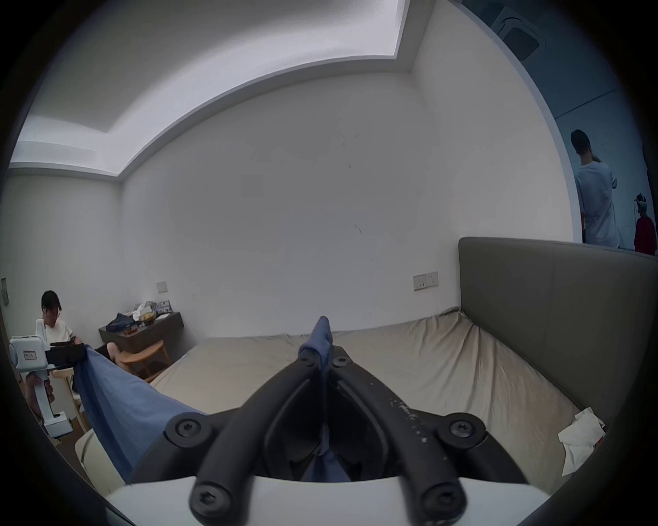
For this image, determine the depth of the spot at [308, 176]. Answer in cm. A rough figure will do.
115 cm
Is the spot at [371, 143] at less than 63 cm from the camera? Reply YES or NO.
NO
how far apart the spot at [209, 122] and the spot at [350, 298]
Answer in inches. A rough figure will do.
72 in
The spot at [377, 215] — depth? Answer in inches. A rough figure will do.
45 in
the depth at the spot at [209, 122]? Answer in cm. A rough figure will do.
115 cm
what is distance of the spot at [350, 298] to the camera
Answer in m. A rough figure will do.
1.22 m
